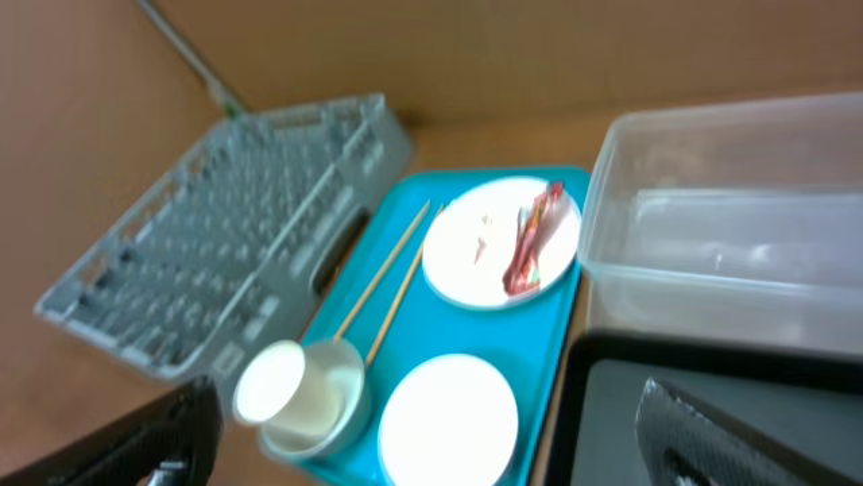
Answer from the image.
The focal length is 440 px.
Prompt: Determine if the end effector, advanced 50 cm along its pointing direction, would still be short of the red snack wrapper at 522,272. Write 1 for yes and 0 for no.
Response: 0

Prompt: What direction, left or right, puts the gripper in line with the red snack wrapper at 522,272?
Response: Right, no doubt.

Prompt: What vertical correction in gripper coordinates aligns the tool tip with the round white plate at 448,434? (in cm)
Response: Go 24.3 cm down.

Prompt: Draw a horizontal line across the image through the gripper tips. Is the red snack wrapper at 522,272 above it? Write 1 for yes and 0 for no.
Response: 1.

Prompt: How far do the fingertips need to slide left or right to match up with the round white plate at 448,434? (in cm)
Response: About 1.7 cm to the right.

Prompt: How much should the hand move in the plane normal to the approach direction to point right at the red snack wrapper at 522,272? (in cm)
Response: You'd move 9.9 cm to the right and 15.4 cm down.

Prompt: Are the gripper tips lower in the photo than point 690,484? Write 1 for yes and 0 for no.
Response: 0.

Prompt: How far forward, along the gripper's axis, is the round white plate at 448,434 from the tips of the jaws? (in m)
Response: Around 0.208 m to go.

